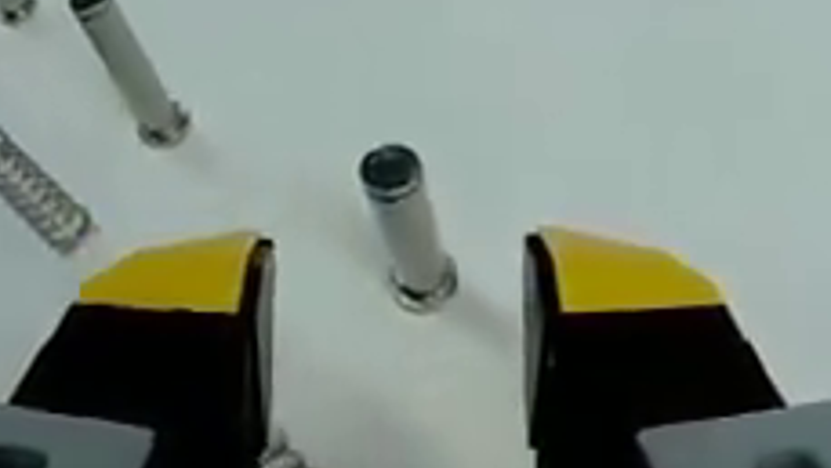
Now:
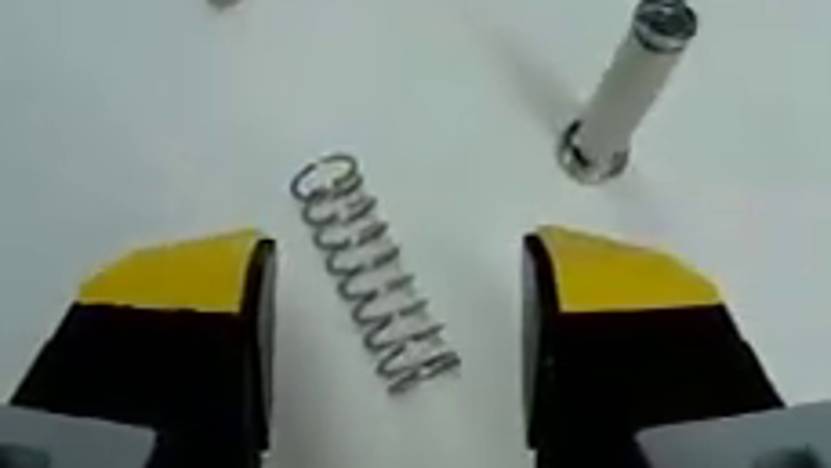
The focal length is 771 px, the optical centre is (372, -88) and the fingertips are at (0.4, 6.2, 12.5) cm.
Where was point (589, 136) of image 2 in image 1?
[409, 272]
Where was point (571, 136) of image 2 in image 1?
[394, 277]
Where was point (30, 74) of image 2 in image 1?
out of view
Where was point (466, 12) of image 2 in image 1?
[275, 193]
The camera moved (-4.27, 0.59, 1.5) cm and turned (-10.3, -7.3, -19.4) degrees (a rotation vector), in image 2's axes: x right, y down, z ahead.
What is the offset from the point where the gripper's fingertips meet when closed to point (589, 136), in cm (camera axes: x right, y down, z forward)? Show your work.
Same point in image 1: (409, 272)
Lens distortion: too large to triangulate
Depth ≈ 15.7 cm
Right of the camera ≈ 4.7 cm
Down from the camera ≈ 4.8 cm
Offset = (right, down, depth) − fingertips = (4.7, 4.8, 15.7) − (0.4, 6.2, 12.5) = (4.3, -1.4, 3.2) cm
Would closing now pinch that exact spot? no
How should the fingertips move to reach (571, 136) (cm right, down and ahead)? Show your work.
Same point in image 1: (394, 277)
Lens distortion: too large to triangulate
Depth ≈ 17.1 cm
Right of the camera ≈ 4.7 cm
Down from the camera ≈ 5.2 cm
Offset = (right, down, depth) − fingertips = (4.7, 5.2, 17.1) − (0.4, 6.2, 12.5) = (4.3, -1.0, 4.6) cm
Would closing now pinch that exact spot? no
